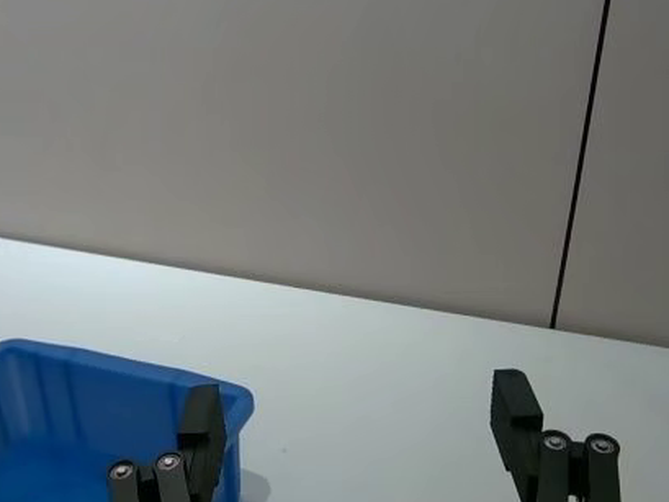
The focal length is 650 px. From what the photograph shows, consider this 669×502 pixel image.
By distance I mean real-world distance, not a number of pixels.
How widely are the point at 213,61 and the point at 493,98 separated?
0.250 m

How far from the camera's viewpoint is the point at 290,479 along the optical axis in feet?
1.343

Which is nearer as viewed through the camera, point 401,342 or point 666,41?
point 666,41

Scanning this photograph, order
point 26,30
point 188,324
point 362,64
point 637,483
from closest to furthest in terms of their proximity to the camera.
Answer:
point 637,483, point 362,64, point 188,324, point 26,30

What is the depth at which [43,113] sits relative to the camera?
654mm

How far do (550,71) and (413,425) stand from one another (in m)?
0.287

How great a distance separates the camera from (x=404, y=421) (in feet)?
1.513

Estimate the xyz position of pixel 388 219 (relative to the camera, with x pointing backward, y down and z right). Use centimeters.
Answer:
(-58.6, -2.8, 4.9)

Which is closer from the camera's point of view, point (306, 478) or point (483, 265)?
point (306, 478)

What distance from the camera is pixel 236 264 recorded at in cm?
65.8

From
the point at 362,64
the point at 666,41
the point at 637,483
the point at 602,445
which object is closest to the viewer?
the point at 602,445

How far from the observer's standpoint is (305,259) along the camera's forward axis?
629 millimetres

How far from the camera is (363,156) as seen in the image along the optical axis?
0.568 meters

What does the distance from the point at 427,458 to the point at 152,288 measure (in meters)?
0.323

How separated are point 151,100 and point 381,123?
227 millimetres

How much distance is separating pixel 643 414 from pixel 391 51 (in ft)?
1.113

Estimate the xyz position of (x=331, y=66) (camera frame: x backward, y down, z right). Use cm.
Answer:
(-54.4, -15.8, -0.3)

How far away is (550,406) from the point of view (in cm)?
47.8

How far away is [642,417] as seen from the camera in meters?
0.465

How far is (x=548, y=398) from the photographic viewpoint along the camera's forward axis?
485 millimetres

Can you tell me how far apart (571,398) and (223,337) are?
0.931 feet

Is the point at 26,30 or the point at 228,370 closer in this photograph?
the point at 228,370

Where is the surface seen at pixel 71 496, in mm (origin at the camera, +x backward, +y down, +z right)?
(-388, 147, -157)
